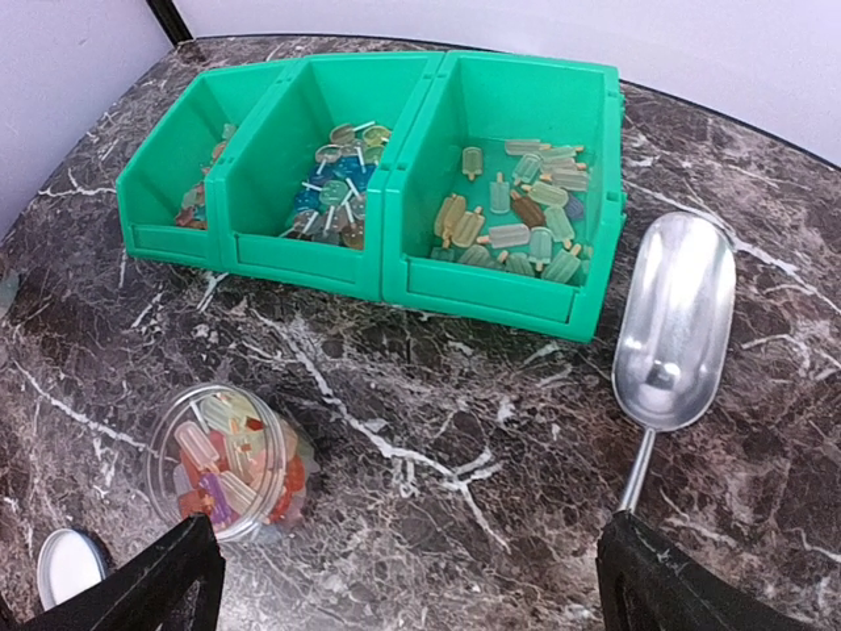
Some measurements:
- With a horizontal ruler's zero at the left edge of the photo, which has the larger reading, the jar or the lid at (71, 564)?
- The jar
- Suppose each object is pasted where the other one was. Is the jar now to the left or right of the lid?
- Left
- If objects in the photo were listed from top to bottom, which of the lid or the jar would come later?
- The lid
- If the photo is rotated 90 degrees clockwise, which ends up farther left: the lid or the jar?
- The lid
